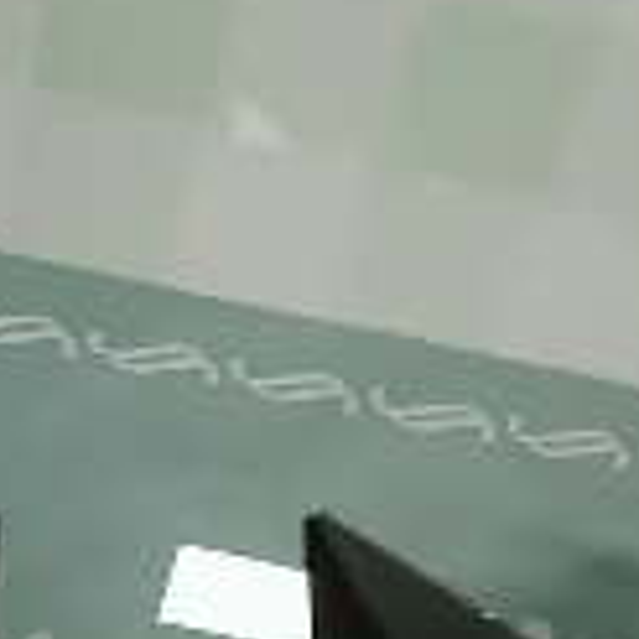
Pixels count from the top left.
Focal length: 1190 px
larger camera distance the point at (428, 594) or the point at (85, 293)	The point at (85, 293).
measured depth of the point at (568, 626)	36 cm.
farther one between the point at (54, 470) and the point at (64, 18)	The point at (54, 470).
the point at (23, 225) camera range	28 cm.
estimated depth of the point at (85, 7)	26 cm.
